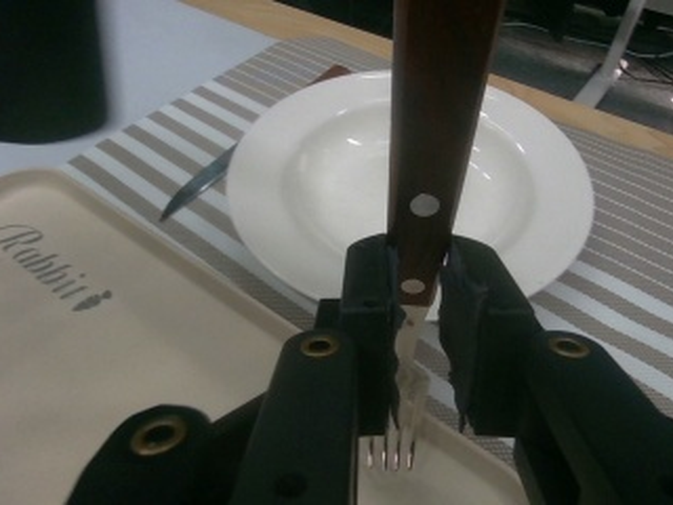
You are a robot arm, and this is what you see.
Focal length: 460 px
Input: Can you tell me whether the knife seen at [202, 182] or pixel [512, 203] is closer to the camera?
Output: pixel [512, 203]
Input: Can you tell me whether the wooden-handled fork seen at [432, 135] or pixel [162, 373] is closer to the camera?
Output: the wooden-handled fork seen at [432, 135]
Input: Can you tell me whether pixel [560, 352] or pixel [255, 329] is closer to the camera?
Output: pixel [560, 352]
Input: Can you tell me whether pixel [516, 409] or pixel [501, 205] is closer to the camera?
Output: pixel [516, 409]
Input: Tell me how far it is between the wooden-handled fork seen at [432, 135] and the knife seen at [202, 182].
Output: about 0.276 m
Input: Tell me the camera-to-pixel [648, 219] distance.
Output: about 0.281 m
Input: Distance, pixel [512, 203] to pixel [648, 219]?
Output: about 0.096 m
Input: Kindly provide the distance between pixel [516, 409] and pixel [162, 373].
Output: about 0.197 m
